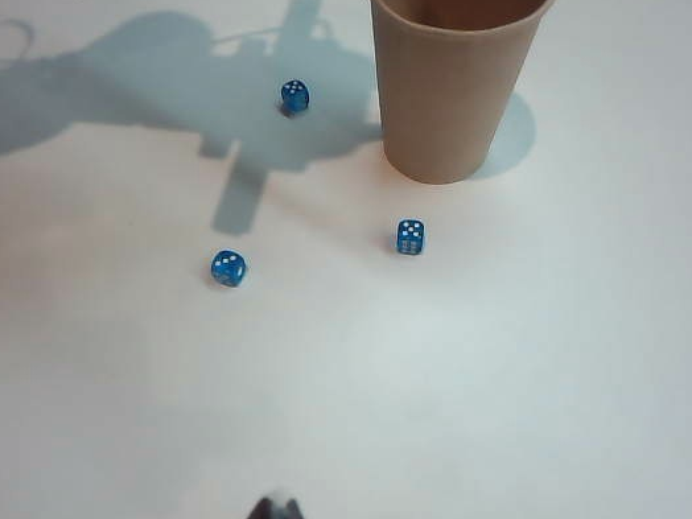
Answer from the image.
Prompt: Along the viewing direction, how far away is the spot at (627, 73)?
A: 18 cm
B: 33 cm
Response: B: 33 cm

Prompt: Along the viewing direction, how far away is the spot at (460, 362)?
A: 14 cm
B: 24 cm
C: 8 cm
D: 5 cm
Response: B: 24 cm

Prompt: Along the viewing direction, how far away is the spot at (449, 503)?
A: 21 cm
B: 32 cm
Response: A: 21 cm

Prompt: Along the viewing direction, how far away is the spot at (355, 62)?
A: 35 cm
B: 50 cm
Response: A: 35 cm

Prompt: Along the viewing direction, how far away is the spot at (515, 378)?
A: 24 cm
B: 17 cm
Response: A: 24 cm

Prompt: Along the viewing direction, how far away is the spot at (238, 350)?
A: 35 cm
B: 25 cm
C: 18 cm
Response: B: 25 cm

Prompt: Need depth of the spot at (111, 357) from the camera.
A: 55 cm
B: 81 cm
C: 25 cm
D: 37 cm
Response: C: 25 cm

